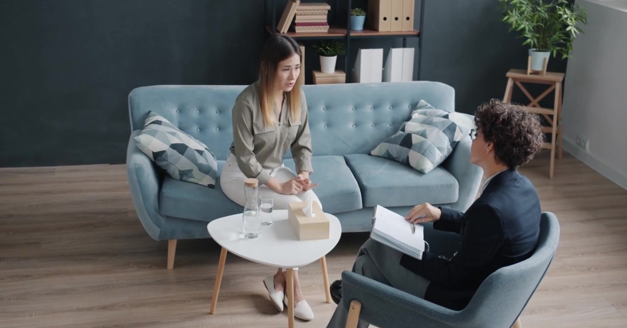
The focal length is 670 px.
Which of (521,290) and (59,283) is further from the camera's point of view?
(59,283)

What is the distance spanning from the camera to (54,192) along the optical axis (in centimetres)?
436

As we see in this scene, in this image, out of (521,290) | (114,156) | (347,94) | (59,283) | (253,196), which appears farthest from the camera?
(114,156)

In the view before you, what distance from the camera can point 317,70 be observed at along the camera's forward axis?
4.83 metres

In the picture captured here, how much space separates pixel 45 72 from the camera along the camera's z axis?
4574 millimetres

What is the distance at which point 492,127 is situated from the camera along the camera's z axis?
224cm

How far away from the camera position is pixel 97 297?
10.4 ft

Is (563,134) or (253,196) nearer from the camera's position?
(253,196)

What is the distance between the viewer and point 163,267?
3.46 metres

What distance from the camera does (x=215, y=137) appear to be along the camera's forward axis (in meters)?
3.78

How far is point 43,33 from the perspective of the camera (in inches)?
176

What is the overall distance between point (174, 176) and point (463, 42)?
268cm

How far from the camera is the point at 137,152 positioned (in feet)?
11.0

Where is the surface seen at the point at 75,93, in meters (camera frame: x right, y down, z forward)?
(-1.66, -0.49, 4.65)

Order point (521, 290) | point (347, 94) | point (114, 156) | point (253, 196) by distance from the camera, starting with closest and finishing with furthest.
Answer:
point (521, 290)
point (253, 196)
point (347, 94)
point (114, 156)

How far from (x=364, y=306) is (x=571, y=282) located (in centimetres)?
164

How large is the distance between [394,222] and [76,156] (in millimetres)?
3039

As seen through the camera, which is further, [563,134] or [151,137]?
[563,134]

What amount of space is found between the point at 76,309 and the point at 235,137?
3.53 ft

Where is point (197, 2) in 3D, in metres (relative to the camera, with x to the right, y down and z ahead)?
(-0.80, -1.11, 4.61)

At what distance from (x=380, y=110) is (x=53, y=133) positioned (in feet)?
7.75

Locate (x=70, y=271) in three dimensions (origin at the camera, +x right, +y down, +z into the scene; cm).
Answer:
(-123, 55, 339)

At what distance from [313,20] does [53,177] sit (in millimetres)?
2084
